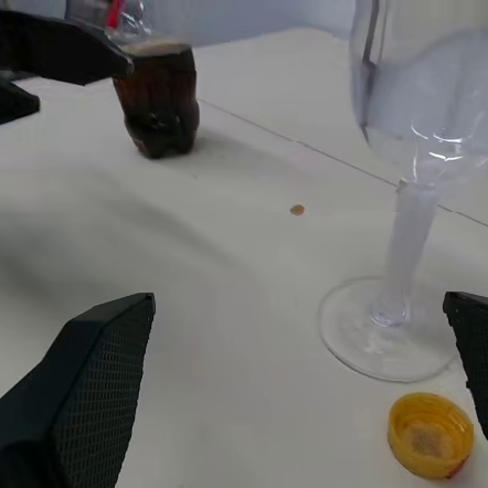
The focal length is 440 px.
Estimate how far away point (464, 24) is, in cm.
12.8
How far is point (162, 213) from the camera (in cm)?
31.2
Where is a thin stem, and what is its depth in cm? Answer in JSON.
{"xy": [417, 203], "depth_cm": 17.4}
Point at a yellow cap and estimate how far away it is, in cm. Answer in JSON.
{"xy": [430, 427], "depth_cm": 17.8}
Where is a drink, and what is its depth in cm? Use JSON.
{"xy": [157, 96], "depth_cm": 34.4}
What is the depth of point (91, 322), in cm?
7.7
